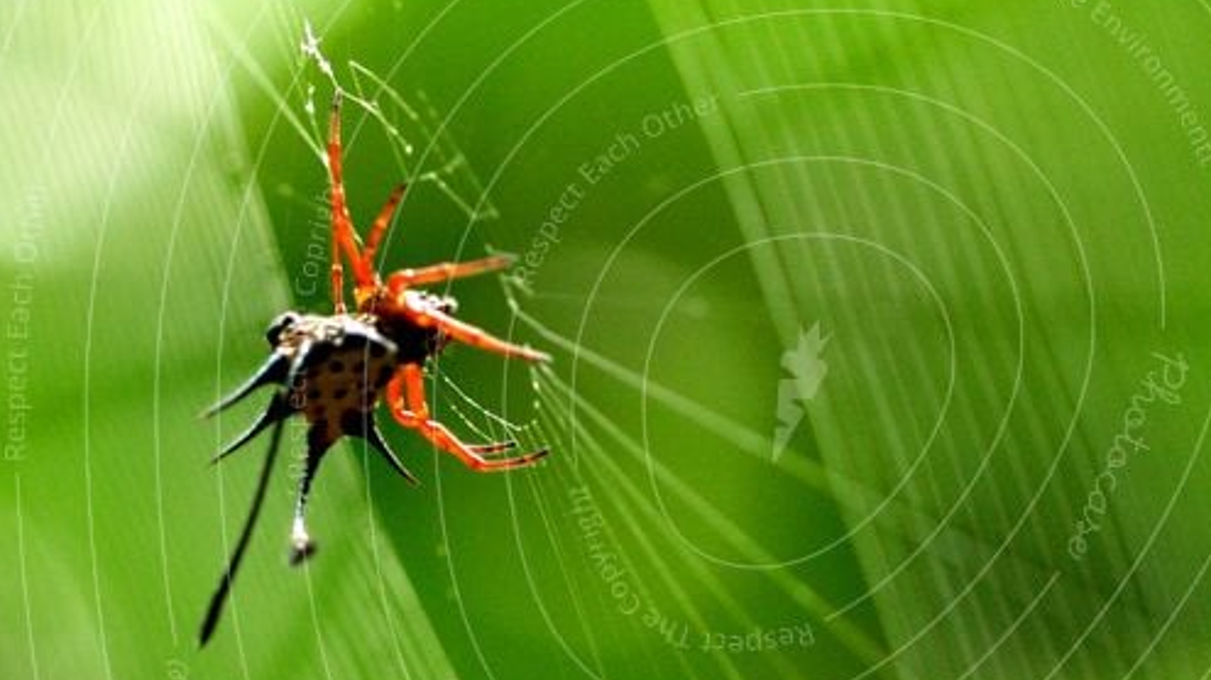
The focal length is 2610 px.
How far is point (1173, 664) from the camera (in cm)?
10.1
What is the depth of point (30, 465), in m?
0.102
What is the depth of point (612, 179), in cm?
10.2
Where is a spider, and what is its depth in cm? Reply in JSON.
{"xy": [358, 365], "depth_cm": 9.9}
